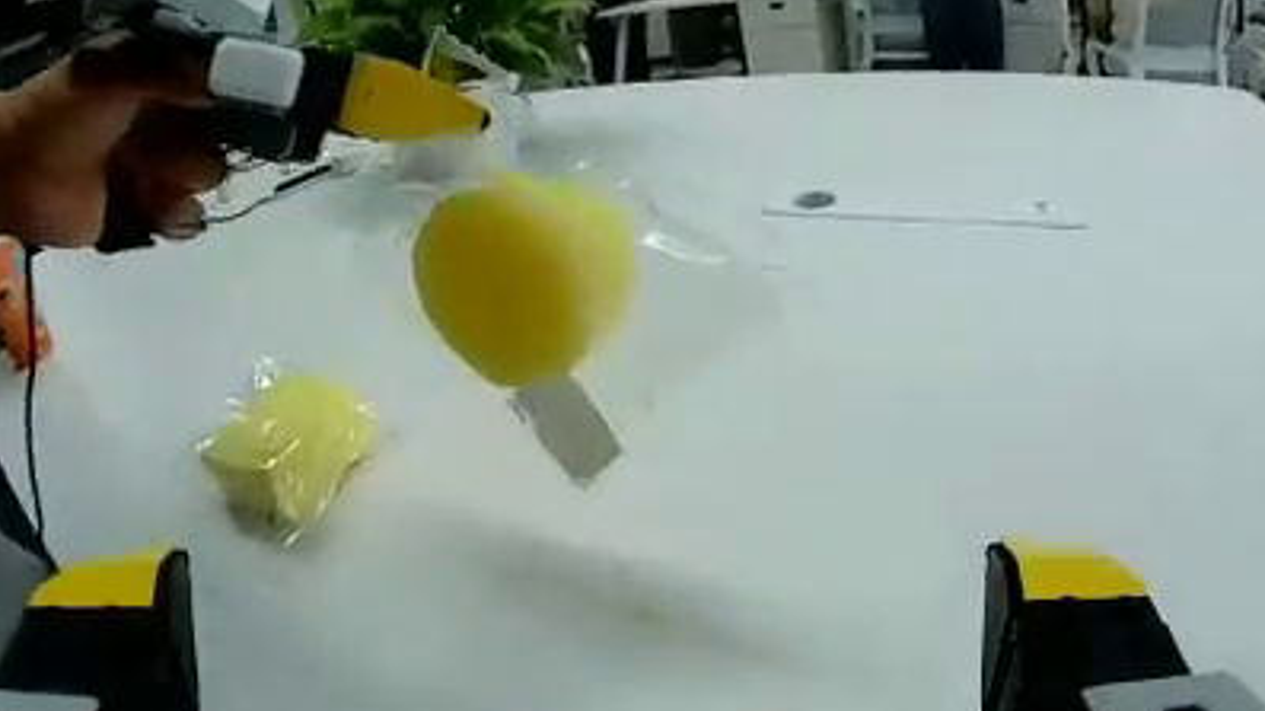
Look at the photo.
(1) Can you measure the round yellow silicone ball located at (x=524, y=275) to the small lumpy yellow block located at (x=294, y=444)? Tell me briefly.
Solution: They're about 21.3 cm apart.
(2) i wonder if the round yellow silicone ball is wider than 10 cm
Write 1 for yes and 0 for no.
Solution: 0
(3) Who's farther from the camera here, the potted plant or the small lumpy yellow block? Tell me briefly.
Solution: The potted plant is the farther one.
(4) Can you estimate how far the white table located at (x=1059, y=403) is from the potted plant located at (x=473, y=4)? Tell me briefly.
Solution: 70.6 cm or so.
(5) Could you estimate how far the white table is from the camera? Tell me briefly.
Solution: It's roughly 28.8 cm from the lens.
